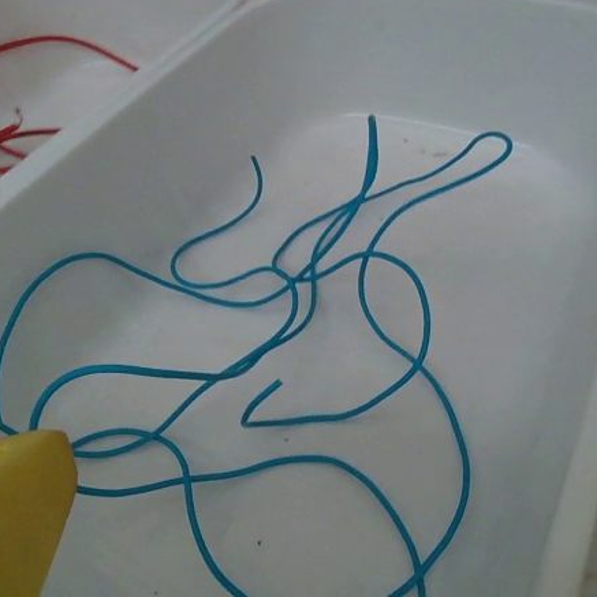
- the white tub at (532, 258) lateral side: right
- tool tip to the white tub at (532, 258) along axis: 4 in
